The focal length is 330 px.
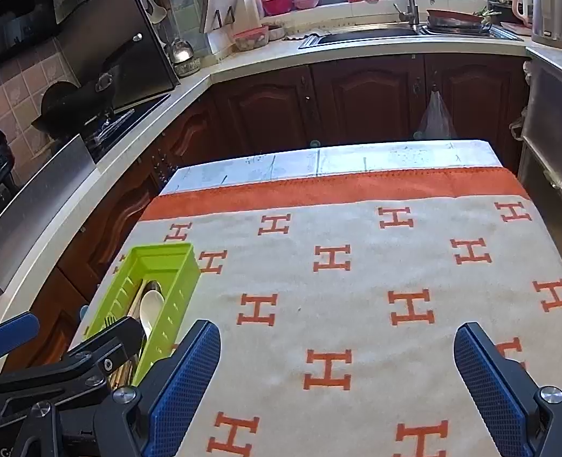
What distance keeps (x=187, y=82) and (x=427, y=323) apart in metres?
1.062

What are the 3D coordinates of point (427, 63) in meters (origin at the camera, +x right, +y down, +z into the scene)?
(0.439, -0.528, 0.876)

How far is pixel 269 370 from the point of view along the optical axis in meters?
0.320

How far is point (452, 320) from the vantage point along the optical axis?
0.300 meters

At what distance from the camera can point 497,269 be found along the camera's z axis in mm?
326

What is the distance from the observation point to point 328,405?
0.903 feet

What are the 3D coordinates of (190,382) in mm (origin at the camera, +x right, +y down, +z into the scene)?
(-30, 47, 94)

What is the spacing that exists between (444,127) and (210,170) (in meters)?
0.762

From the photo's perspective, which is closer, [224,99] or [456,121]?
[456,121]

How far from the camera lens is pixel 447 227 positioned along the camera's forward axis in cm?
39.6

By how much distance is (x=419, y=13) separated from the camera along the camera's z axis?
3.765ft

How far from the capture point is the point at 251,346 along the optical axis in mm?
348

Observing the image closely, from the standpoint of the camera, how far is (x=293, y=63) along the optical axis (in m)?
0.975

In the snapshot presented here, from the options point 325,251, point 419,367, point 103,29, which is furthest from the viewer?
point 103,29

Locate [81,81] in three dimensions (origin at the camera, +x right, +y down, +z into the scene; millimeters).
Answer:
(-793, -560, 1022)

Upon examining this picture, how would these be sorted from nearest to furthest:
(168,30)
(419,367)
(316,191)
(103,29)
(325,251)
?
(419,367) → (325,251) → (316,191) → (103,29) → (168,30)

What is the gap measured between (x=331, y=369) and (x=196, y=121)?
0.912 meters

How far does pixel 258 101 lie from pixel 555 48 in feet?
3.463

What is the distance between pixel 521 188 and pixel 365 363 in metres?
0.372

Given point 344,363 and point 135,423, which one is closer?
point 135,423

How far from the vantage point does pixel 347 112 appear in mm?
1055

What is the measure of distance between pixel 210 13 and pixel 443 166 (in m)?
1.039
